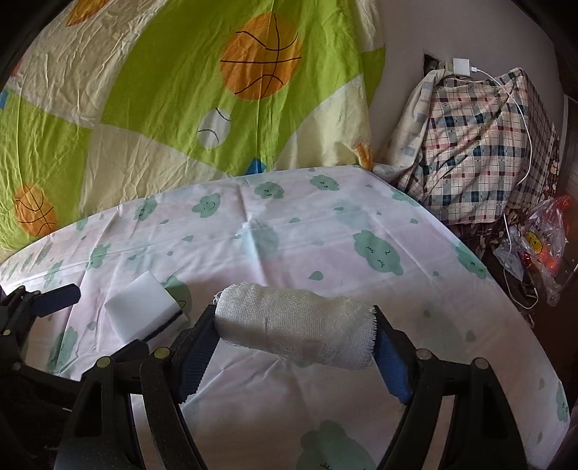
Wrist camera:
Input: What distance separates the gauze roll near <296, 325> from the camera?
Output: 9.5 centimeters or so.
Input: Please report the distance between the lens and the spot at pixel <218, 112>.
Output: Roughly 29.9 centimeters.
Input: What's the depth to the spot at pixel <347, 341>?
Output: Depth: 8.9 centimeters.
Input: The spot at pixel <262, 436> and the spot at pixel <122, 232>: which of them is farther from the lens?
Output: The spot at pixel <122, 232> is the more distant one.
